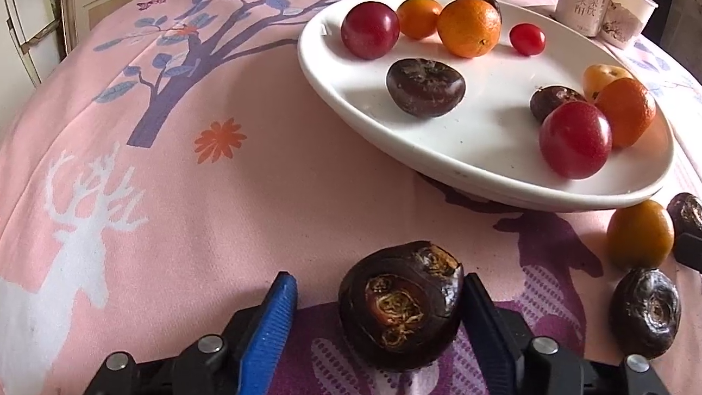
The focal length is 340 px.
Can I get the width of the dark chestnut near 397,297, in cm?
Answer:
4 centimetres.
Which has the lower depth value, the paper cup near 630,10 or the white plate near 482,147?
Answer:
The white plate.
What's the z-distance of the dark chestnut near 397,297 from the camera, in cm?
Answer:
10 centimetres.
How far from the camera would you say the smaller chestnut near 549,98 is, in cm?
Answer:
17 centimetres.
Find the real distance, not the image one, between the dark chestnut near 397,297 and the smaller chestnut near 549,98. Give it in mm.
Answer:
146 millimetres.
